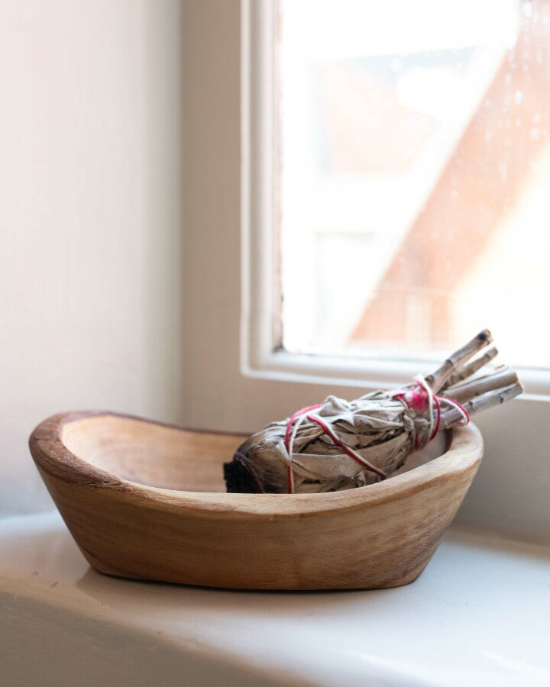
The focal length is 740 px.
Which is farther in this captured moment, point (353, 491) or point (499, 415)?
point (499, 415)

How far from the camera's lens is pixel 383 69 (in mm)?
624

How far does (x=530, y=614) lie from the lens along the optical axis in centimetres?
40

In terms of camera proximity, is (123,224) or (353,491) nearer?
(353,491)

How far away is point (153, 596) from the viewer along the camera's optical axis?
1.29 ft

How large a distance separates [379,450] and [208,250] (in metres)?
0.29

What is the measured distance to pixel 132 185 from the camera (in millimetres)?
625

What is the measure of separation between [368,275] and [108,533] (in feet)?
1.14

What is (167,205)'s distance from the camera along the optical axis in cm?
66

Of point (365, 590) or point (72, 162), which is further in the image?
point (72, 162)

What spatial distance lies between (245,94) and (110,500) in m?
0.40

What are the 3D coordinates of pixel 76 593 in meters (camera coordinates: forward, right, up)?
(0.40, -0.11, -0.14)

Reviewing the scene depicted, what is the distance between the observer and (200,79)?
0.66 meters

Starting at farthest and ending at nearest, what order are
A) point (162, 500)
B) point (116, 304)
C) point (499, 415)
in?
1. point (116, 304)
2. point (499, 415)
3. point (162, 500)

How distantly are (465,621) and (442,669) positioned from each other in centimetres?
6

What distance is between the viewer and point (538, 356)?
0.55 metres

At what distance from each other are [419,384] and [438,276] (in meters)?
0.16

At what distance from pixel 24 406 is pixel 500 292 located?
0.37 meters

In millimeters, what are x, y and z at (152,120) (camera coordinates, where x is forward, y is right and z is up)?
(641, -107, 194)

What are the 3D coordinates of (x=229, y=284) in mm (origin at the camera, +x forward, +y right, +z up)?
(651, -40, 52)

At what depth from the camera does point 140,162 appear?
0.63 meters

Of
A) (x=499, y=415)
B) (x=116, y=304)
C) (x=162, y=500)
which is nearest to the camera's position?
(x=162, y=500)

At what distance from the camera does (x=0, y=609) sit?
42 cm
